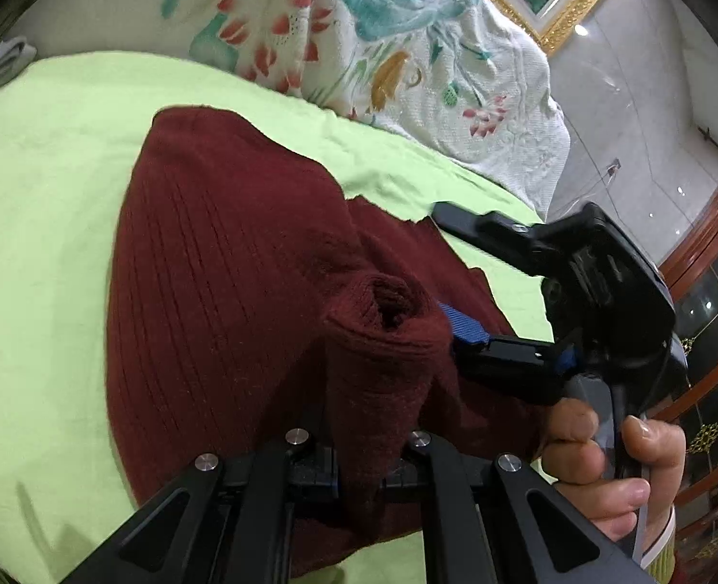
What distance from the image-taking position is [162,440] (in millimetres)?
91

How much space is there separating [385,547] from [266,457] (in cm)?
12.1

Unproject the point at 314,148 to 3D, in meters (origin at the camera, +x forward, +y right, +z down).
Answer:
(0.332, -0.054, -0.174)

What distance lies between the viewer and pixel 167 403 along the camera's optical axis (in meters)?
0.099

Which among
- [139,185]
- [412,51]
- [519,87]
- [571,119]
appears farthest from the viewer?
[571,119]

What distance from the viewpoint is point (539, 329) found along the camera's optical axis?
0.367m

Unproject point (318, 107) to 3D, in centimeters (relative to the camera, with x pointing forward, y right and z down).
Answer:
(39.9, -6.3, -28.7)

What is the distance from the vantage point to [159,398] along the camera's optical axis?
0.099 metres

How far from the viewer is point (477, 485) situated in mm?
62

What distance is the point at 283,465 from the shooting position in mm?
66

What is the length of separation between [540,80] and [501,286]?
570 millimetres

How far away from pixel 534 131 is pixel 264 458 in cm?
83.5

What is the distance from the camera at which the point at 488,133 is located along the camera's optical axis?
0.552m

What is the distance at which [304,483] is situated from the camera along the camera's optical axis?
65 mm

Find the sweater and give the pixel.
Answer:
(211,279)

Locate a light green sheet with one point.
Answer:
(52, 183)

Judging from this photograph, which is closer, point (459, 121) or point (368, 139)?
point (368, 139)

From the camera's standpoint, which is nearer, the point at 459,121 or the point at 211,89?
the point at 211,89

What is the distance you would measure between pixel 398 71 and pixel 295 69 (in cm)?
17.4
